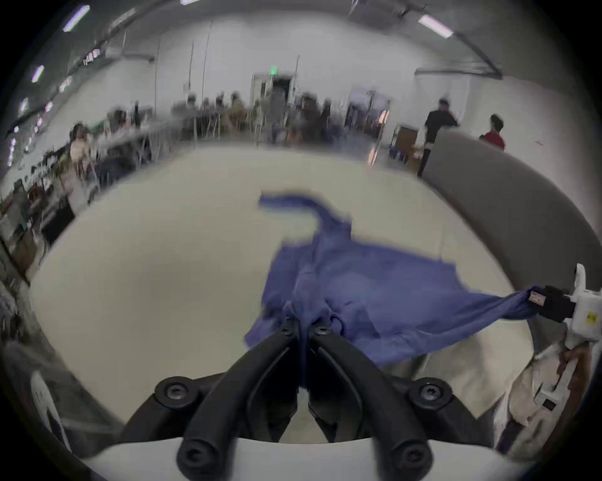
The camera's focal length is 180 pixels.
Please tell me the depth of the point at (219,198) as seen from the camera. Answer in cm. 55.7
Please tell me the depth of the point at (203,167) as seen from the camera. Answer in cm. 77.0
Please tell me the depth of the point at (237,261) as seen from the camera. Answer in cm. 36.8
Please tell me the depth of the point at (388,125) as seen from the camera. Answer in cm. 549.0
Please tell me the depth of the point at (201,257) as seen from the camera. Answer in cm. 35.9
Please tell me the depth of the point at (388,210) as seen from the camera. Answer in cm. 65.9
